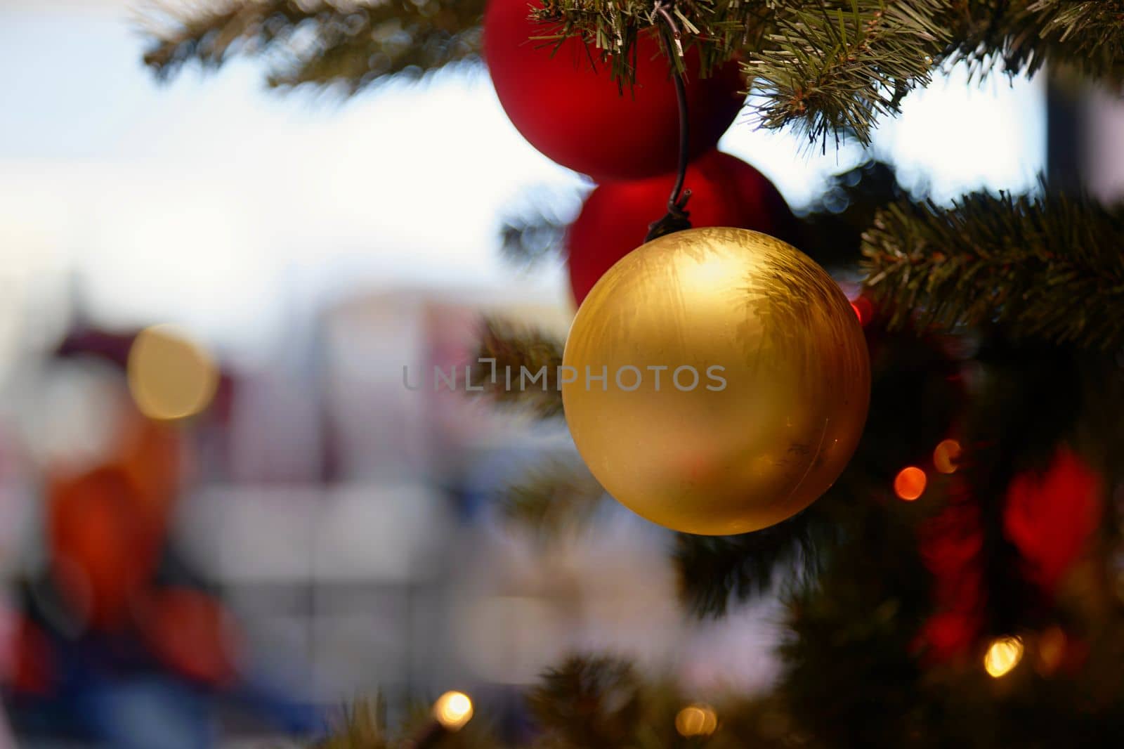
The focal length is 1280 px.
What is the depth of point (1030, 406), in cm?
48.6
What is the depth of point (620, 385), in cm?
34.1
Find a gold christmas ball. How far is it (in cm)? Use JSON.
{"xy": [716, 381], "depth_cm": 33.4}
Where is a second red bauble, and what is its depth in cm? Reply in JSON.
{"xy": [648, 205], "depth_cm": 43.3}
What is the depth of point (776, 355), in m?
0.335
